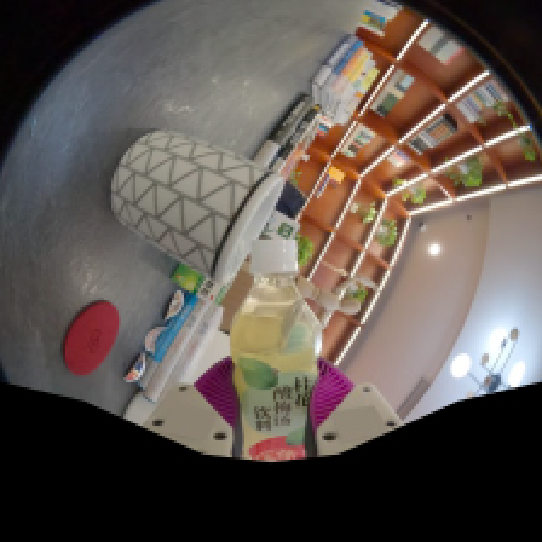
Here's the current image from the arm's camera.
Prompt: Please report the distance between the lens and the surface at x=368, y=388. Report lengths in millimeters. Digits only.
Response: 88

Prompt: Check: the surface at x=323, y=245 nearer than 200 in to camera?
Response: Yes

